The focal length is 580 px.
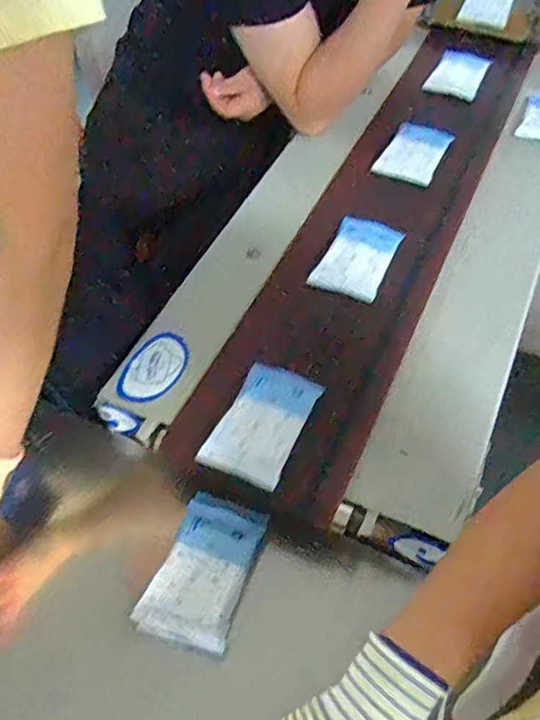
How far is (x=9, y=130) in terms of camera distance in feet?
1.546

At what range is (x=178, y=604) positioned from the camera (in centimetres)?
57.0

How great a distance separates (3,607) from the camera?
685 millimetres

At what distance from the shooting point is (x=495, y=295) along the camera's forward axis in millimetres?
677

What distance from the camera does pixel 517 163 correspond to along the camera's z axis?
1003 millimetres

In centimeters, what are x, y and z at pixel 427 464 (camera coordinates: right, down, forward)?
(17.0, 11.3, 61.4)

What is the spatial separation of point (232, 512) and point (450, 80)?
819mm

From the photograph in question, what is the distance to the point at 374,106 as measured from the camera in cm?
101.3

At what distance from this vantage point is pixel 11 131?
47.2 cm

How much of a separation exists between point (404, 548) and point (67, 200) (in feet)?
1.560

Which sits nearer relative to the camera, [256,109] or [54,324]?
[54,324]

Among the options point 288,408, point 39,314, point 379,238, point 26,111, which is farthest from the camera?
point 379,238

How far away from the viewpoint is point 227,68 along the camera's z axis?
88.6 centimetres

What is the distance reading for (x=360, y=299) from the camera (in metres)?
0.732

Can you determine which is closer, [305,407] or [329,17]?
[305,407]

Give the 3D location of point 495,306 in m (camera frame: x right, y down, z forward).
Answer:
(0.268, -0.064, 0.678)

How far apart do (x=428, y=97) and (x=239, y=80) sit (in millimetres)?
350

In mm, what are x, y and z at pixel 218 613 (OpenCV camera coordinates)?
(-49, 249, 566)

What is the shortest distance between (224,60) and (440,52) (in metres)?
0.422

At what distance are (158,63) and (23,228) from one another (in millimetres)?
504

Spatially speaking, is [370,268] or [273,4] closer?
[370,268]

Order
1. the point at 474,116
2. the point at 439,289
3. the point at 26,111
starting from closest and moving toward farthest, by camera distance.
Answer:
the point at 26,111
the point at 439,289
the point at 474,116

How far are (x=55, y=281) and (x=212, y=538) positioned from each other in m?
0.296
